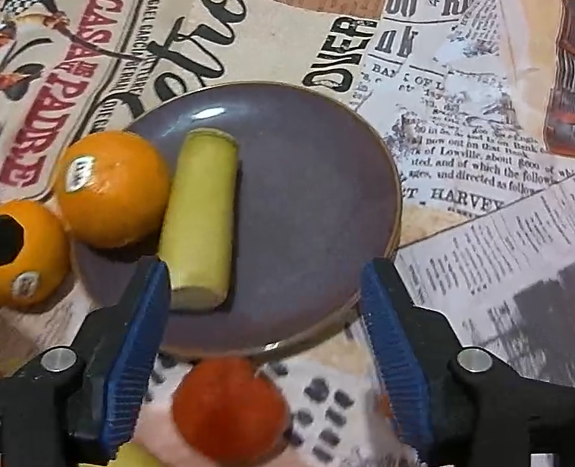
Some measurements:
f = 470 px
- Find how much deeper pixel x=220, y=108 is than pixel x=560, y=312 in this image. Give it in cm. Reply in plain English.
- Around 8.4 centimeters, I think.
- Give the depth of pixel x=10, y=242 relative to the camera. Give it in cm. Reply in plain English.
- Looks like 15.0 centimeters.
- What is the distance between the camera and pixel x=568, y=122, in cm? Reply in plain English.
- Its depth is about 30.9 centimeters.
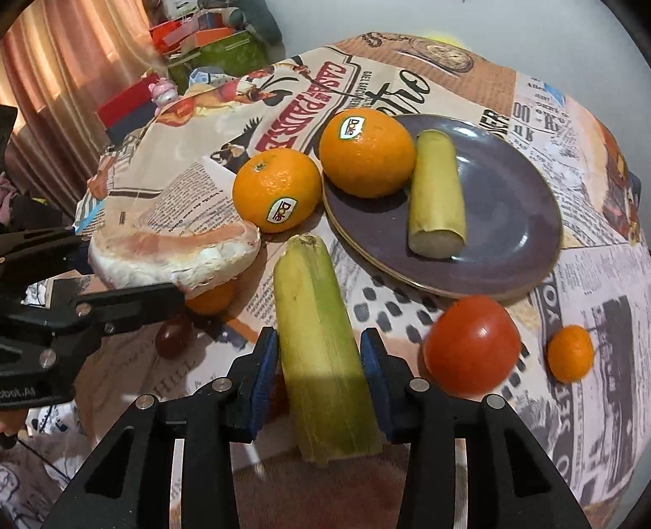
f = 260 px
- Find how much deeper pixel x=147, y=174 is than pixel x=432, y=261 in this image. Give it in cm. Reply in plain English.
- Around 10.5 centimeters, I think.
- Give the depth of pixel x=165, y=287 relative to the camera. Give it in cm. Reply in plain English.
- Looks like 9.7 centimeters.
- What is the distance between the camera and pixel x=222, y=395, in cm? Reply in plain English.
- Its depth is about 6.8 centimeters.
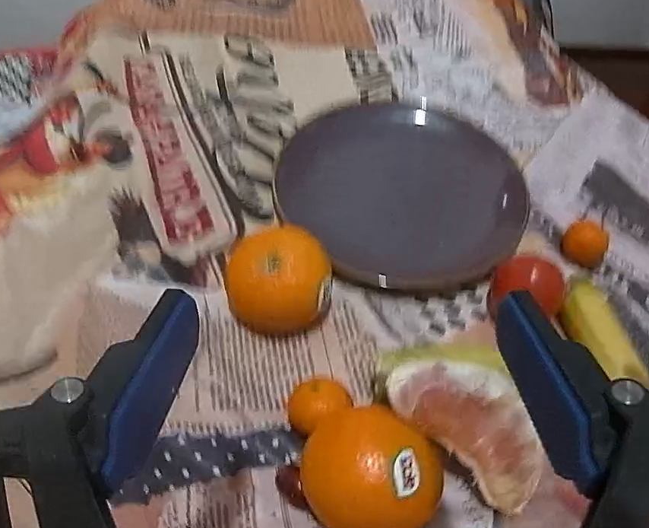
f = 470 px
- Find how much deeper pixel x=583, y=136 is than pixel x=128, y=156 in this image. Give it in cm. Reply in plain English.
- Around 7.3 centimeters, I think.
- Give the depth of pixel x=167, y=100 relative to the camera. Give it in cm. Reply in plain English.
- Looks like 42.2 centimeters.
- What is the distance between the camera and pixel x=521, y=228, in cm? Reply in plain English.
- Its depth is about 31.3 centimeters.
